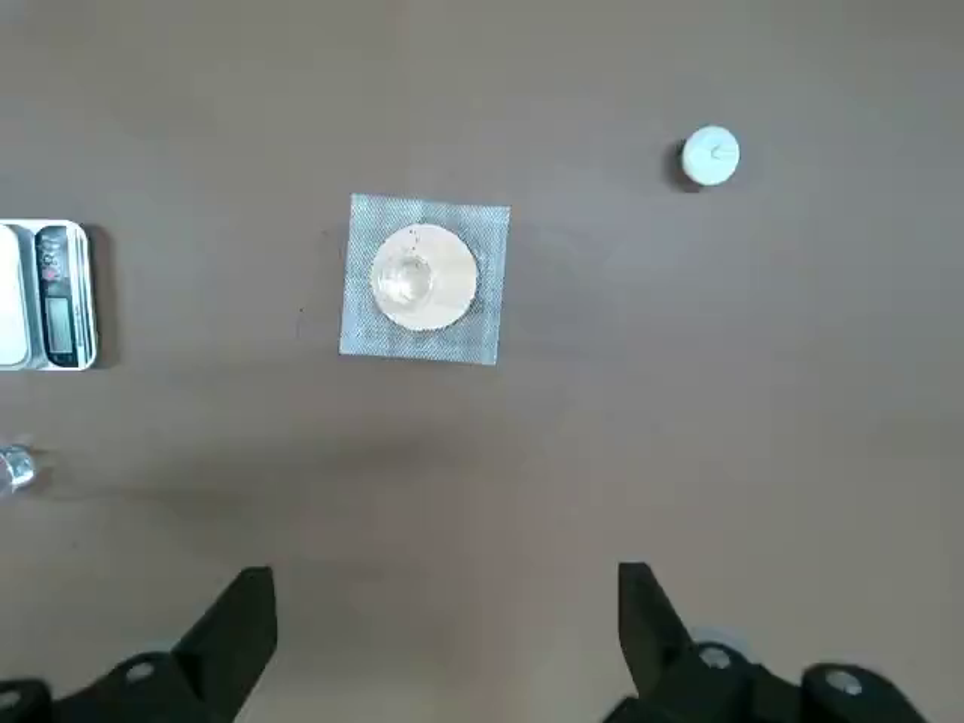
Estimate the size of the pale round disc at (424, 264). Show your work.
True size ≈ 8.2 cm
Edges: (424, 225), (424, 330)
Size in pixels = 330 − 225 = 105 px
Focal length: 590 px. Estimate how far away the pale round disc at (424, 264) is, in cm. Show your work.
Distance = focal length × true size ÷ size in pixels = 590 × 8.2 ÷ 105 = 46.1 cm
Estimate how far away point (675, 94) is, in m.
0.553
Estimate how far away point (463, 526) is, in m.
0.616
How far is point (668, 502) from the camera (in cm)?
60.7
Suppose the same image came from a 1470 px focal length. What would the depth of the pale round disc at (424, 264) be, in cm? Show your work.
Distance = focal length × true size ÷ size in pixels = 1470 × 8.2 ÷ 105 = 114.8 cm
